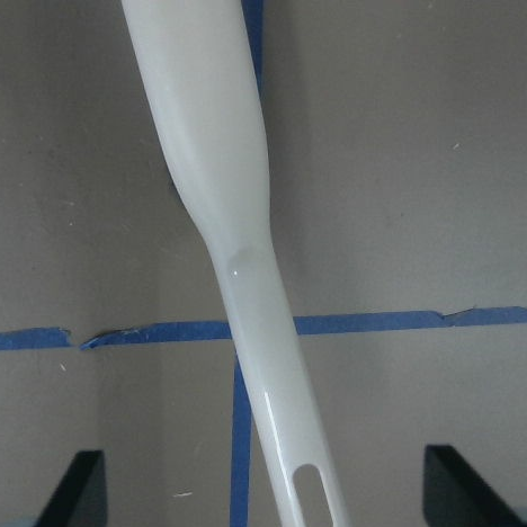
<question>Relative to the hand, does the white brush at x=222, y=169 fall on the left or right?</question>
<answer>Should be left.</answer>
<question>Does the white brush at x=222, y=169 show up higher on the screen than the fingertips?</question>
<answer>Yes.</answer>
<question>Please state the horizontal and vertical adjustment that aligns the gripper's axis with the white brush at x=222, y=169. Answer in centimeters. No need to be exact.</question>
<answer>Move the gripper 1 cm to the left and 9 cm up.</answer>
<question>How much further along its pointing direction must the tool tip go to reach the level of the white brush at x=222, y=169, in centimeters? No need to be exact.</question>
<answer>3 cm.</answer>
